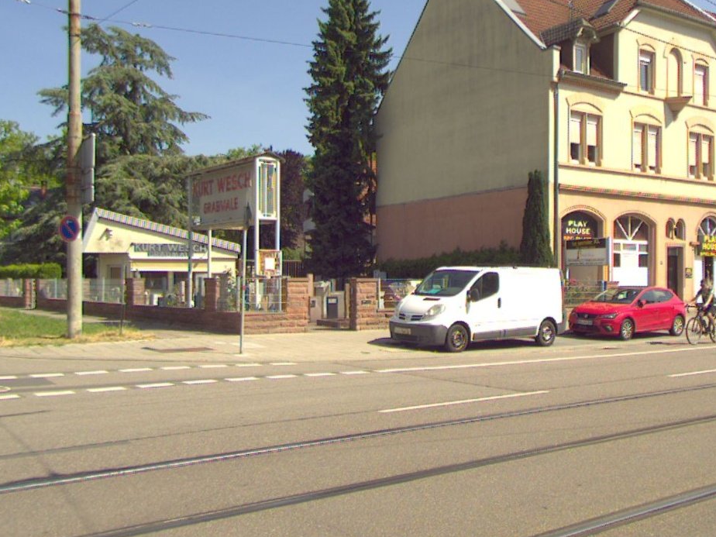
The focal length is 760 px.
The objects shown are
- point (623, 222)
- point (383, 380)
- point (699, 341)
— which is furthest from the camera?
point (623, 222)

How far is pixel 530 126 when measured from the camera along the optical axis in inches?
1225

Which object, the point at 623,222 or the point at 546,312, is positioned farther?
the point at 623,222

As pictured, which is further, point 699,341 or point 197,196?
point 197,196

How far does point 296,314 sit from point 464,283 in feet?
16.0

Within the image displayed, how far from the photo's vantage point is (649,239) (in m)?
34.2

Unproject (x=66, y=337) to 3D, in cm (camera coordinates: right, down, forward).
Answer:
(-640, 146, 1672)

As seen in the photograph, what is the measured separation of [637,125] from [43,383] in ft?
98.0

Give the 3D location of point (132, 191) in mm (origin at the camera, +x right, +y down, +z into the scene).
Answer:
(-19083, -6266, 64481)

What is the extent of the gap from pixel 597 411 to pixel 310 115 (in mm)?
32674

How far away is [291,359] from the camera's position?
1394 cm

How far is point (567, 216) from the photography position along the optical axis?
3165 cm

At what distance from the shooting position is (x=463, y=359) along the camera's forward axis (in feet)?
47.5

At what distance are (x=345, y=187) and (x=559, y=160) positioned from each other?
12.8 metres

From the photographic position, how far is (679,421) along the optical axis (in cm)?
787

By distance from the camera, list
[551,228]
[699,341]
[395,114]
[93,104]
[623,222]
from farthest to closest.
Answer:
[93,104] → [395,114] → [623,222] → [551,228] → [699,341]

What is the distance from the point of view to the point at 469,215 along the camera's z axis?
34.2 metres

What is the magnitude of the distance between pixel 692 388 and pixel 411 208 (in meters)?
28.0

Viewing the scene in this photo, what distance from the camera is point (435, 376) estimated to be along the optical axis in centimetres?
1147

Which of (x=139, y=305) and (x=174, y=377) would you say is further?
(x=139, y=305)

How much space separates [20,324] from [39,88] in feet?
184

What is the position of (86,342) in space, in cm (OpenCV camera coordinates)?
(-572, 149, 1608)

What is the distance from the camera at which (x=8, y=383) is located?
1055 cm
